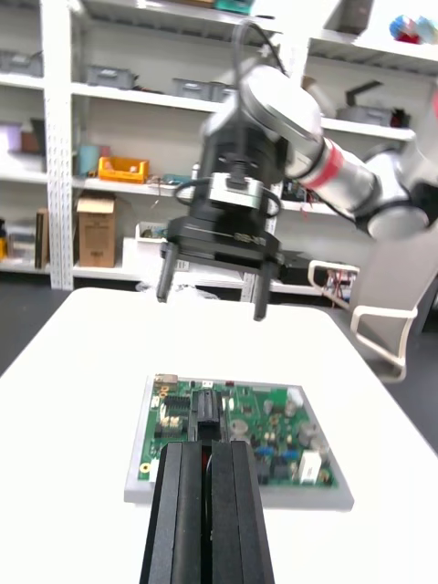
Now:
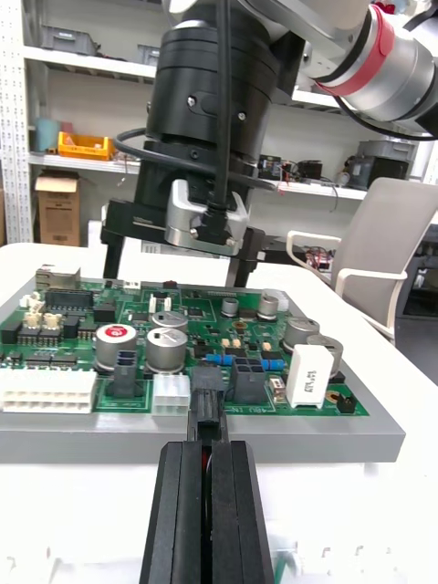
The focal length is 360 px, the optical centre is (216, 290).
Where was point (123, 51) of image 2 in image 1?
[159, 83]
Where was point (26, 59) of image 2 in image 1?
[72, 94]
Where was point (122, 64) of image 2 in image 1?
[158, 96]
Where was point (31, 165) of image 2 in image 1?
[73, 188]
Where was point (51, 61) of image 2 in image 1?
[95, 95]
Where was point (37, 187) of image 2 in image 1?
[79, 208]
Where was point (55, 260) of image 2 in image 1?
[116, 307]
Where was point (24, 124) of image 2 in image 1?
[68, 152]
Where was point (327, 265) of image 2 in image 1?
[348, 282]
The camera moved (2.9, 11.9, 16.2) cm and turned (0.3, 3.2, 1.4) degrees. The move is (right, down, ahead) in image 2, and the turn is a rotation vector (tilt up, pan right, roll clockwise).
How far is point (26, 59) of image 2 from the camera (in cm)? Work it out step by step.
Same point in image 1: (72, 94)
Lens distortion: small
Corrected for the turn = (72, 94) rotated by (-0.3, -3.2, -1.4) degrees = (44, 96)
Parallax in y = 96 − 59 = 37 px
Pixels from centre = 96 − 290 = -194 px
Depth = (focal length × move down − pixels from centre × move ahead) ÷ parallax = (360 × 11.9 − (-194) × 16.2) ÷ 37 = (4284 − (-3142.8)) ÷ 37 = 7426.8 ÷ 37 = 200.7 cm
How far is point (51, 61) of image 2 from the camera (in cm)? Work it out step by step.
Same point in image 1: (95, 95)
Lens distortion: small
Corrected for the turn = (95, 95) rotated by (-0.3, -3.2, -1.4) degrees = (68, 97)
Parallax in y = 97 − 61 = 36 px
Pixels from centre = 97 − 290 = -193 px
Depth = (focal length × move down − pixels from centre × move ahead) ÷ parallax = (360 × 11.9 − (-193) × 16.2) ÷ 36 = (4284 − (-3126.6)) ÷ 36 = 7410.6 ÷ 36 = 205.9 cm
